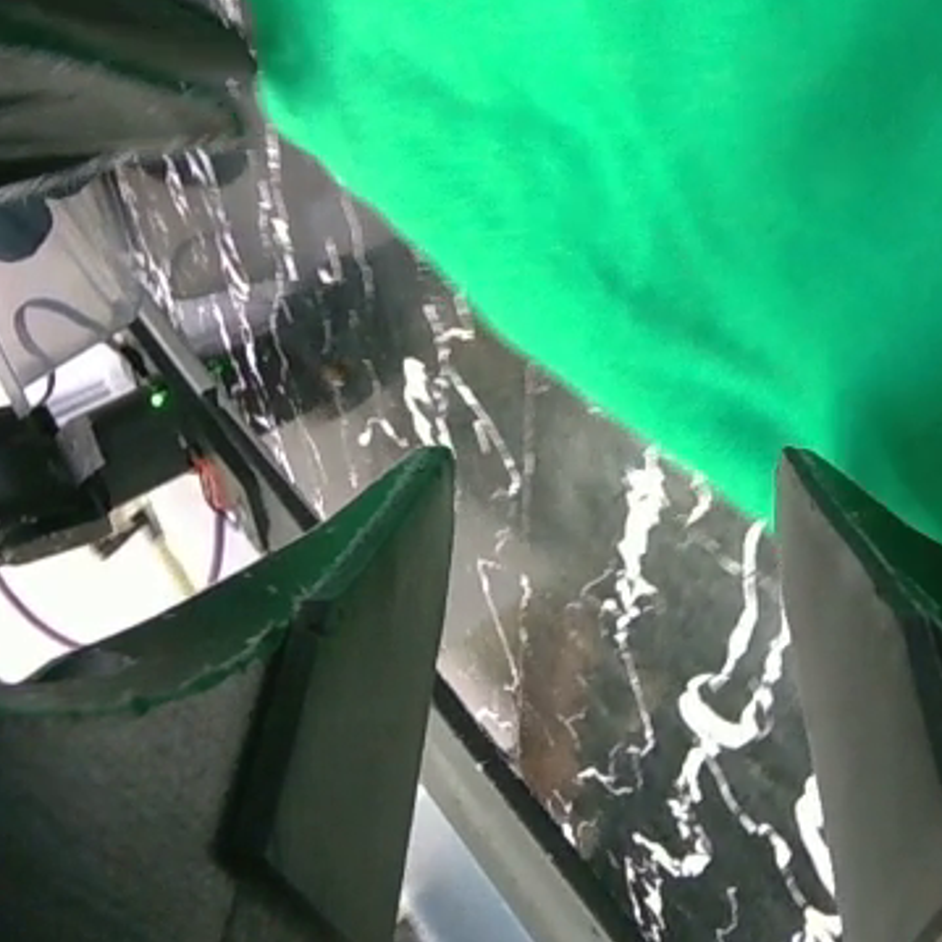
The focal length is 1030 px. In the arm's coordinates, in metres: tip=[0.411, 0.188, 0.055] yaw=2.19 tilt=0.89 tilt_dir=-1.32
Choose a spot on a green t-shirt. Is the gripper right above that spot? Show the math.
Green t-shirt: at (775, 40)
Where the gripper would land: (778, 371)
Error right in the image ≈ -0.005 m
Error up in the image ≈ 0.054 m
Image right, in the arm's axes = (cos(yaw), sin(yaw)) = (cos(2.19), sin(2.19)) = (-0.580, 0.814)
Image up, in the arm's axes = (-sin(yaw), cos(yaw)) = (-0.814, -0.580)
Move = error right * image right + error up * image up = -0.005 * (-0.580, 0.814) + 0.054 * (-0.814, -0.580) = (-0.041, -0.035) m
New position = tip + move = (0.411, 0.188) + (-0.041, -0.035) = (0.370, 0.153) m
Length of the move = sqrt((-0.041)^2 + (-0.035)^2) = 0.054 m
Lined up (within 0.02 m)? 0.054 >= 0.02, so no
